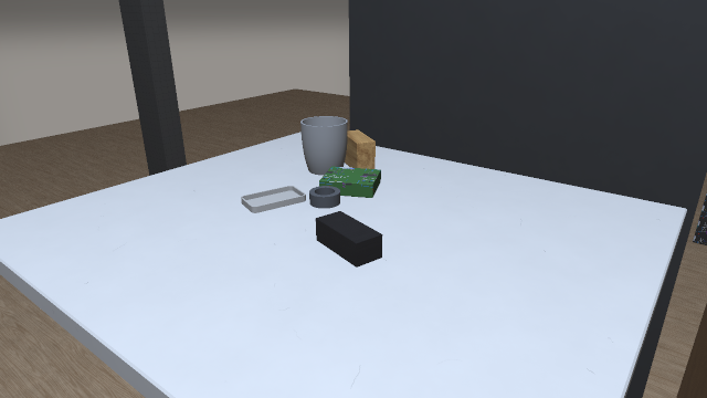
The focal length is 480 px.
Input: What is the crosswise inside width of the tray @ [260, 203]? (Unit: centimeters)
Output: Roughly 4.9 centimeters.
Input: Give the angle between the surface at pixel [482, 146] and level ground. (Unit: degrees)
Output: Roughly 90°.
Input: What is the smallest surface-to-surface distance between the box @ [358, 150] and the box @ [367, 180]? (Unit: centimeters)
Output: Roughly 3.4 centimeters.
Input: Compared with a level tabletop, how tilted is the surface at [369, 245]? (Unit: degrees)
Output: Roughly 89°.
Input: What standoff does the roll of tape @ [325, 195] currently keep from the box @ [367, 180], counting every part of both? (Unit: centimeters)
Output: Roughly 0.9 centimeters.
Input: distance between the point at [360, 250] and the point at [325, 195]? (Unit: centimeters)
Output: Roughly 18.9 centimeters.
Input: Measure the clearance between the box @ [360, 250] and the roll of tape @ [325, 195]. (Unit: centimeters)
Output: Roughly 8.7 centimeters.
